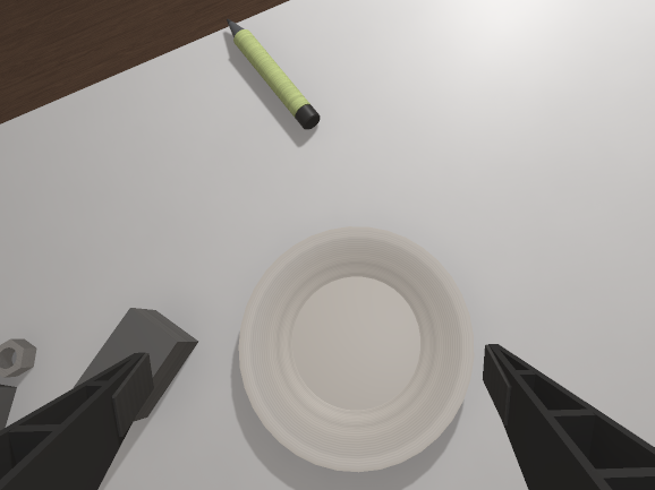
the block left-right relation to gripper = left
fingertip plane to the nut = 19.6 cm
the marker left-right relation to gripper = left
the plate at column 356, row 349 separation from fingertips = 20.5 cm
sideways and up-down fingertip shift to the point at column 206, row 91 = 11.9 cm to the left, 8.6 cm up
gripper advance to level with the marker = 28.7 cm
